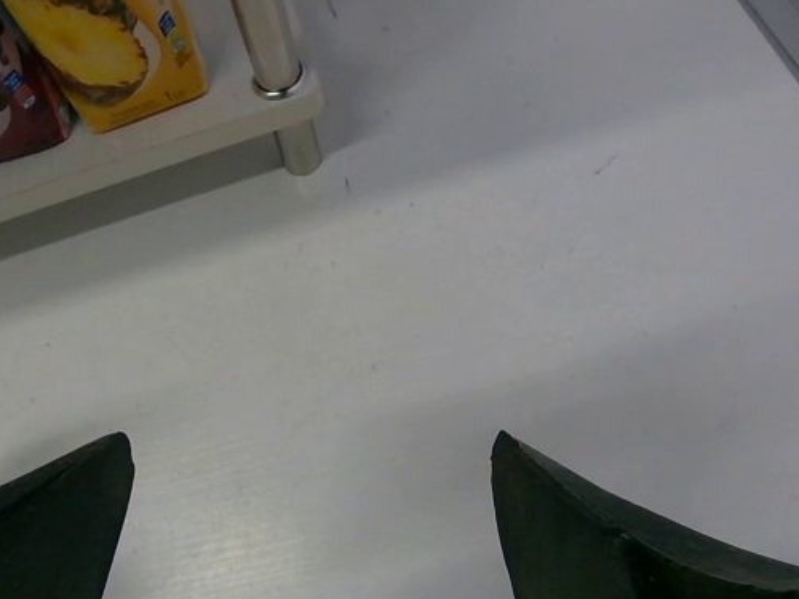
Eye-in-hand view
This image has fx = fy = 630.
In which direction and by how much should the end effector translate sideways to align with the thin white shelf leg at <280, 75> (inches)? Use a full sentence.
Measured left/right from the fingertips, the thin white shelf leg at <280, 75> sits 0.9 inches to the left.
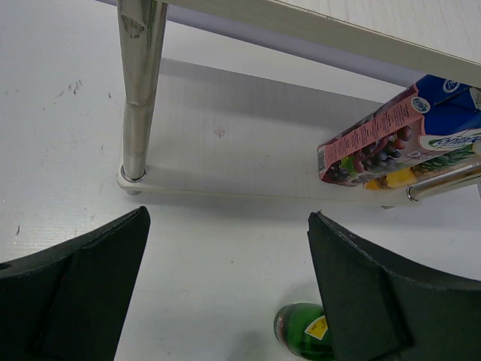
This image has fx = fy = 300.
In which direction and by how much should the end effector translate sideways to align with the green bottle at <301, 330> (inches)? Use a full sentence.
Measured left/right from the fingertips, the green bottle at <301, 330> sits 3.2 inches to the right.
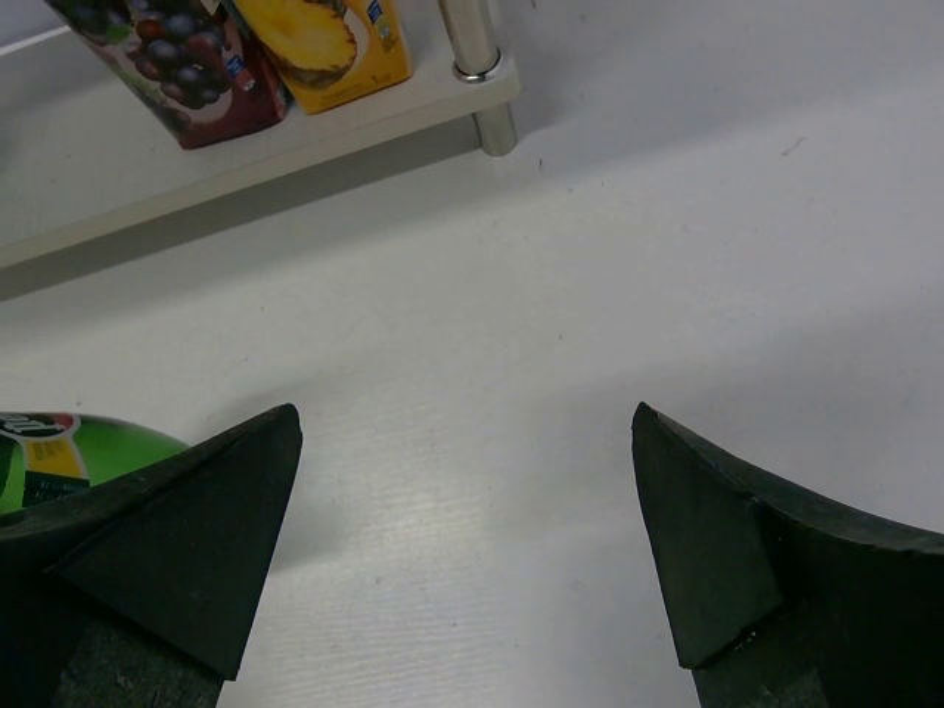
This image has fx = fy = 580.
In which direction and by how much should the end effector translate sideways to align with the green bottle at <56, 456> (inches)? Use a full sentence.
Measured left/right from the fingertips, the green bottle at <56, 456> sits 6.4 inches to the left.
